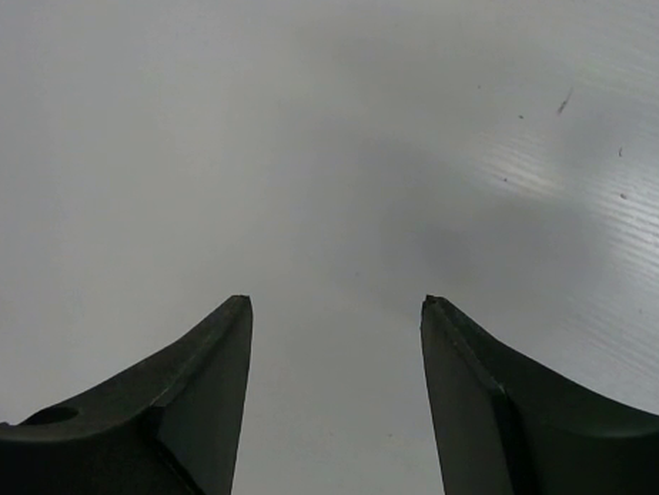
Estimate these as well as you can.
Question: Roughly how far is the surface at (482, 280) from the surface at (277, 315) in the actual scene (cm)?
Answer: 13.6 cm or so.

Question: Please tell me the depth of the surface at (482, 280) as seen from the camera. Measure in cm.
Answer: The camera is 31.9 cm from the surface at (482, 280).

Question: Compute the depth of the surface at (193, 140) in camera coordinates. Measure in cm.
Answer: Close to 38.4 cm.

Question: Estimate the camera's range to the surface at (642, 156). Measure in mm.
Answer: Maybe 279 mm.

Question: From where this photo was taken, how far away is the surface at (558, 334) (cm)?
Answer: The camera is 30.6 cm from the surface at (558, 334).

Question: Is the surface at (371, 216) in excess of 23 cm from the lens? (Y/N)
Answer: Y

